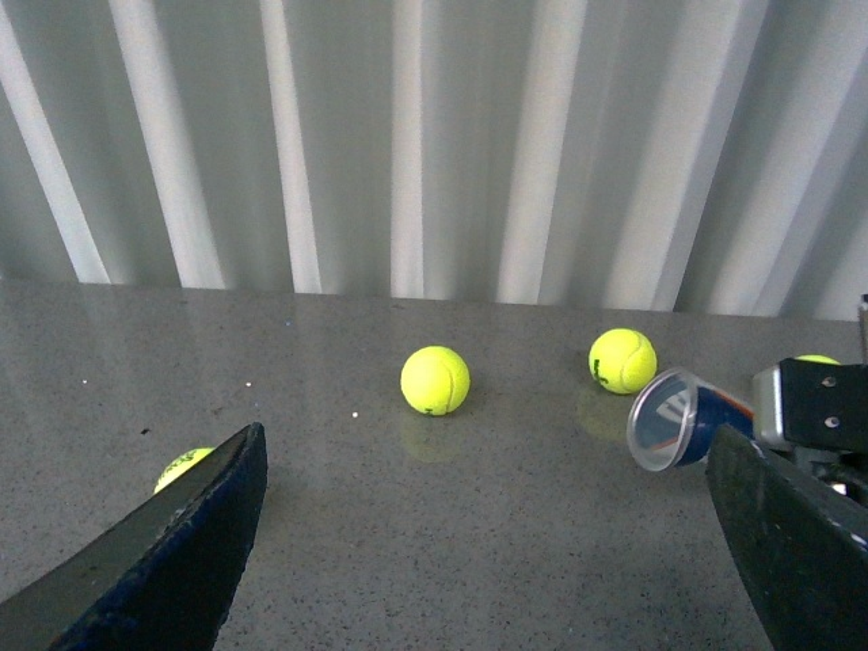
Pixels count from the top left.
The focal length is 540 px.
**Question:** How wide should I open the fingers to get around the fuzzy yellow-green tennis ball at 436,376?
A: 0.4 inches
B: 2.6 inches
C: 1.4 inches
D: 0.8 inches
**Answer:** B

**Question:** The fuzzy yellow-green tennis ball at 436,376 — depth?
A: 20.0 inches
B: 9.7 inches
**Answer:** A

